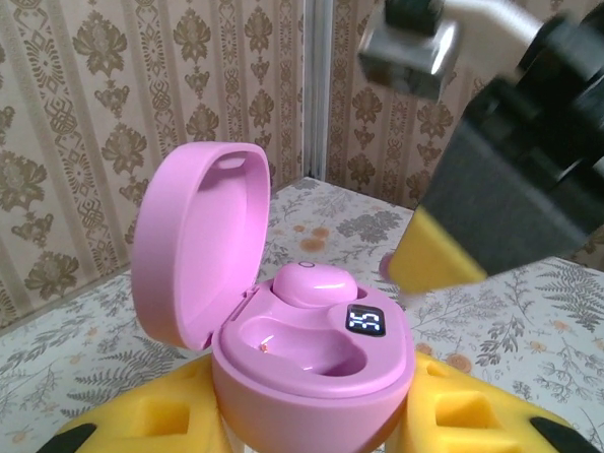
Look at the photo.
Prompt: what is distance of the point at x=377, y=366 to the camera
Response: Approximately 0.068 m.

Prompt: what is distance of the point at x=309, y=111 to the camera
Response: Approximately 0.851 m.

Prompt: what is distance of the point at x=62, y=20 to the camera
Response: Approximately 0.451 m.

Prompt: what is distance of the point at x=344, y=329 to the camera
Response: Approximately 0.080 m.

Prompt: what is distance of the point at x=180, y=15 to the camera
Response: Approximately 0.562 m.

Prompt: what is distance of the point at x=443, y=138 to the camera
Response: Approximately 0.721 m.

